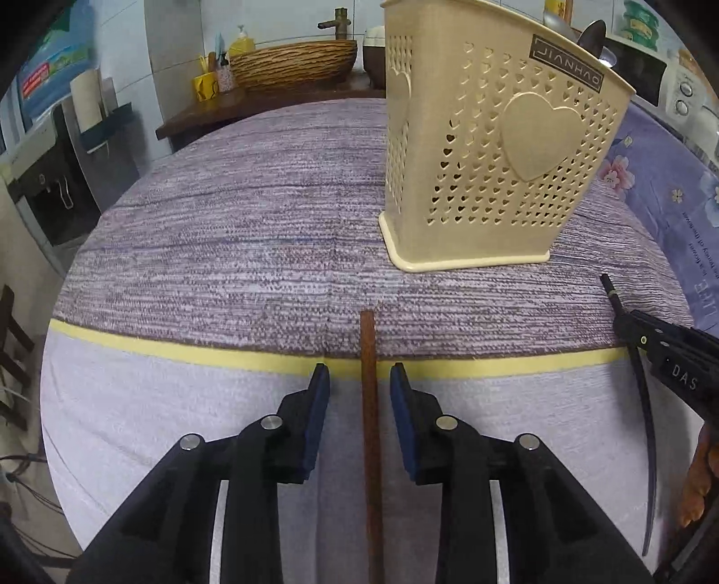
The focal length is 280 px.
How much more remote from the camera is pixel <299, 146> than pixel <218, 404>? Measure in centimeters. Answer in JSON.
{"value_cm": 16.8}
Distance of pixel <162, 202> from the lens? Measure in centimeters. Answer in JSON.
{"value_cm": 22.9}
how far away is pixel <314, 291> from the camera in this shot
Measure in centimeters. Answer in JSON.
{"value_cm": 16.0}
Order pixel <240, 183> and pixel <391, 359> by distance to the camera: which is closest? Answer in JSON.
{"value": "pixel <391, 359>"}
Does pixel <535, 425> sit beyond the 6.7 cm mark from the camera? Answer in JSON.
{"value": true}
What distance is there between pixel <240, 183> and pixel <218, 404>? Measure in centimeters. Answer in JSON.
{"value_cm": 21.0}
